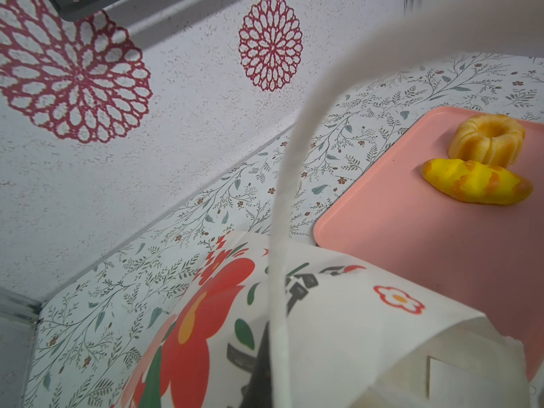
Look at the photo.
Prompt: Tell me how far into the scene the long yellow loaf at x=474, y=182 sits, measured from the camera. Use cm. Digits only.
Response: 31.3

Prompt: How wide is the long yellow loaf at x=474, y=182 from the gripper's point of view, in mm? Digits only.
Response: 52

